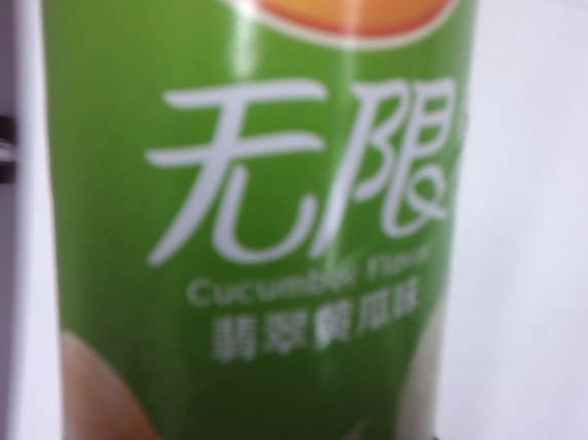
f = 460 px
[request] What's the distance to the spot at pixel [536, 361] from the camera position? (in centimetres) Number only.
[reply] 17.2
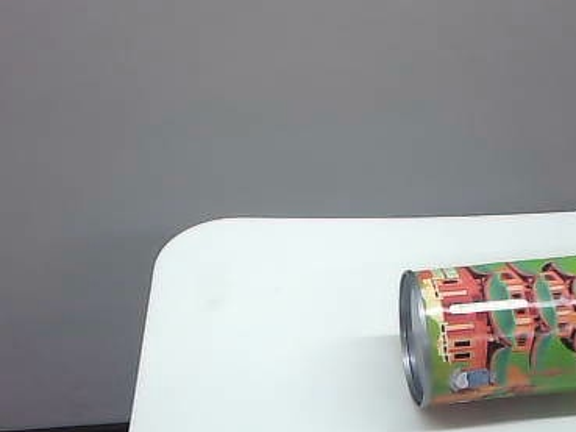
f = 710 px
[request] What's the distance to the spot at pixel [269, 145] from the camera position? (in centimetres) Number only.
[reply] 84.1
